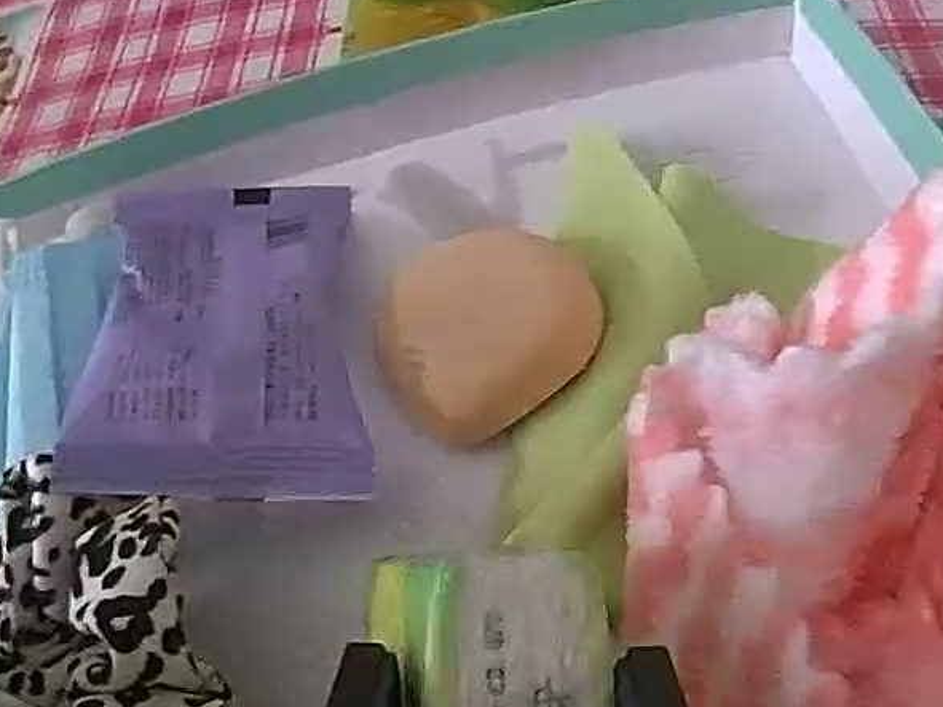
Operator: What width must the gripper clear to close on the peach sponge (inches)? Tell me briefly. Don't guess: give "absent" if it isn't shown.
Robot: My estimate is 1.9 inches.
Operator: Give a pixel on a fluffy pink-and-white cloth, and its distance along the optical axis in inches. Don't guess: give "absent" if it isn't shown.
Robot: column 875, row 473, 4.9 inches
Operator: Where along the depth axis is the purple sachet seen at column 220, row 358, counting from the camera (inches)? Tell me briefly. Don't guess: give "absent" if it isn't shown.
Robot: Roughly 7.7 inches.
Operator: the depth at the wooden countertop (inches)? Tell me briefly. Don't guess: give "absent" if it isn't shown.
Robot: absent
